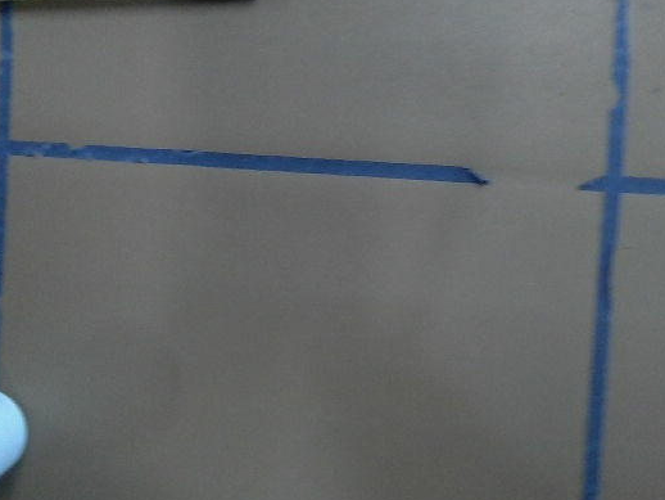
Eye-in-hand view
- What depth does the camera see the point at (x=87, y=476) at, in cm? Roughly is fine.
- roughly 40 cm
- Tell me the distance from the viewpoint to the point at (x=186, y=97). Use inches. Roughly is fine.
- roughly 15 in
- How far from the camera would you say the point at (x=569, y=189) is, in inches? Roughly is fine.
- roughly 14 in
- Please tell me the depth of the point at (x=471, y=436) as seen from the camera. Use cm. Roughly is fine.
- roughly 37 cm
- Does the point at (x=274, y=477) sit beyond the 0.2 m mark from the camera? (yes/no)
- yes
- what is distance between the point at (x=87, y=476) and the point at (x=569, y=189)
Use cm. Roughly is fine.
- roughly 36 cm
